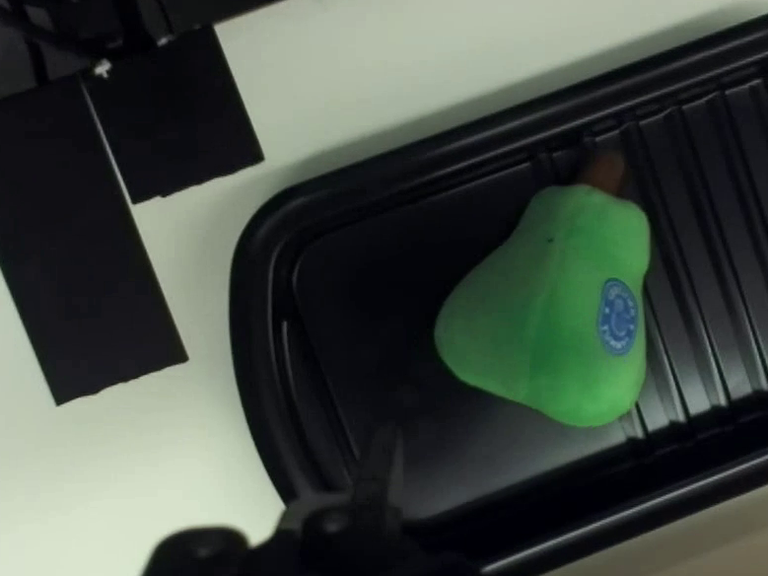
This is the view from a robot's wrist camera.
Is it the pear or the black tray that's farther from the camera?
the black tray
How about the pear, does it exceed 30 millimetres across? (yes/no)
yes
